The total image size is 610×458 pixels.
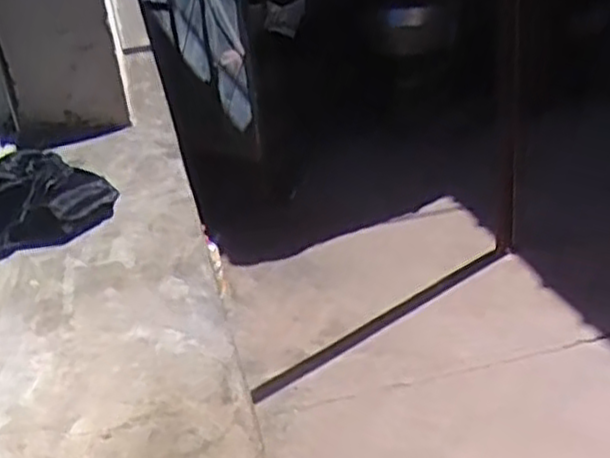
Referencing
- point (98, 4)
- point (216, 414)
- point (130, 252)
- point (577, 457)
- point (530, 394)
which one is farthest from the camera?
point (530, 394)

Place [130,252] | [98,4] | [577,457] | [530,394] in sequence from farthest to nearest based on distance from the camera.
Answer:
[530,394] > [577,457] > [98,4] > [130,252]

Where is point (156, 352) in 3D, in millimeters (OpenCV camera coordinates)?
(-113, 94, 574)

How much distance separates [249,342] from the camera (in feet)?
7.15

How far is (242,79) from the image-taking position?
2860mm

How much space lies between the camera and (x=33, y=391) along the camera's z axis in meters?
0.53

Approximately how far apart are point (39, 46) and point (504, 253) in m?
1.84

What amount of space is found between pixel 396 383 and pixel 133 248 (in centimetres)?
139.2

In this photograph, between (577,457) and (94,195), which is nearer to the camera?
(94,195)

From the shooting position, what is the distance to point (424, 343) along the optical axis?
214.4 cm

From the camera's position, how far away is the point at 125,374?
0.55 meters

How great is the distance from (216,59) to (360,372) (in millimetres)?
1406

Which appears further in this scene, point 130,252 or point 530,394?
point 530,394

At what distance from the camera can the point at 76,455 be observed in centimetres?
46.8

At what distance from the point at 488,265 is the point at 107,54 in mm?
1714

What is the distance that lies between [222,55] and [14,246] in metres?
2.27

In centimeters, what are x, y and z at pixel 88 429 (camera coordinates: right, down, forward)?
(-14.1, 13.0, 48.9)

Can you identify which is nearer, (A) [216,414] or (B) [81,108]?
(A) [216,414]

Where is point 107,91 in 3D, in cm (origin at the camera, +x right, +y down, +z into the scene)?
(-26.4, -18.4, 101.6)

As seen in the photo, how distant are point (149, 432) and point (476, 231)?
2331mm

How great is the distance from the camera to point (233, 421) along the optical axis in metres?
0.50

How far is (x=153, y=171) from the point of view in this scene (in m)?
0.92

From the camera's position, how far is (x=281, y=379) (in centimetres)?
206.3
